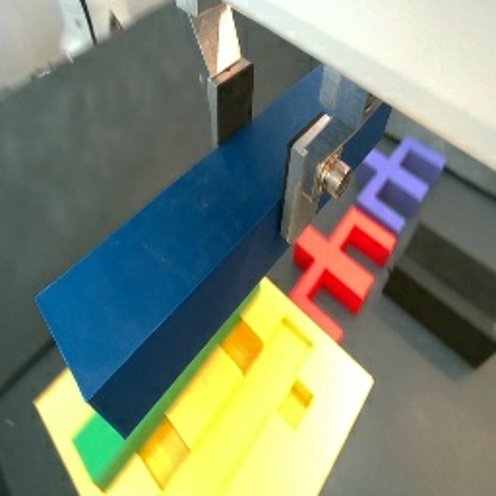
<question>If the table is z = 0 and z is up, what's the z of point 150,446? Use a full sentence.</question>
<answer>Measured up from the table, point 150,446 is at 32 millimeters.</answer>
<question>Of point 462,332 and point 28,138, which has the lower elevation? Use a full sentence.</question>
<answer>Of point 462,332 and point 28,138, point 462,332 is lower.</answer>
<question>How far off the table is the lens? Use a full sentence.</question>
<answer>The camera is 344 millimeters above the table.</answer>
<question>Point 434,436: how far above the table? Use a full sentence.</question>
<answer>Relative to the table, the height of point 434,436 is 0 millimeters.</answer>
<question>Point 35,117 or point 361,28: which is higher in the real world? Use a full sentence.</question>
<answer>The one that's higher is point 361,28.</answer>
